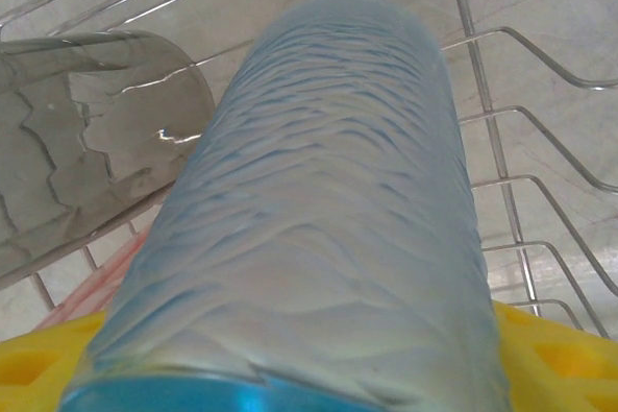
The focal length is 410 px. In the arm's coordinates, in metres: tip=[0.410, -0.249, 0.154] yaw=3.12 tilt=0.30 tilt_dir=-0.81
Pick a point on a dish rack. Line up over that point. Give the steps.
Dish rack: at (528, 248)
Going straight down, the gripper lands at: (344, 179)
Gap right in the picture ≈ 0.095 m
Gap up in the picture ≈ -0.032 m
Picture right, in the arm's axes = (cos(yaw), sin(yaw)) = (cos(3.12), sin(3.12)) = (-1.000, 0.022)
Picture up, in the arm's axes = (-sin(yaw), cos(yaw)) = (-0.022, -1.000)
Move = gap right × picture right + gap up × picture up = 0.095 × (-1.000, 0.022) + (-0.032) × (-0.022, -1.000) = (-0.094, 0.034) m
New position = tip + move = (0.410, -0.249) + (-0.094, 0.034) = (0.316, -0.215) m
Distance to move = √((-0.094)² + 0.034²) = 0.100 m
Already lined up (within 0.02 m)? 0.100 ≥ 0.02, so no
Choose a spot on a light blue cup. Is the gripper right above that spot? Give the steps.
Light blue cup: at (306, 279)
Going straight down, the gripper lands at: (344, 179)
Gap right in the picture ≈ 0.008 m (measured parallel to the ground, though from here the point appears left of the landing spot)
Gap up in the picture ≈ 0.027 m (measured parallel to the ground, though from here the point appears below the landing spot)
Picture right, in the arm's axes = (cos(yaw), sin(yaw)) = (cos(3.12), sin(3.12)) = (-1.000, 0.022)
Picture up, in the arm's axes = (-sin(yaw), cos(yaw)) = (-0.022, -1.000)
Move = gap right × picture right + gap up × picture up = 0.008 × (-1.000, 0.022) + 0.027 × (-0.022, -1.000) = (-0.009, -0.027) m
New position = tip + move = (0.410, -0.249) + (-0.009, -0.027) = (0.401, -0.276) m
Distance to move = √((-0.009)² + (-0.027)²) = 0.028 m
Lined up (within 0.02 m)? 0.028 ≥ 0.02, so no
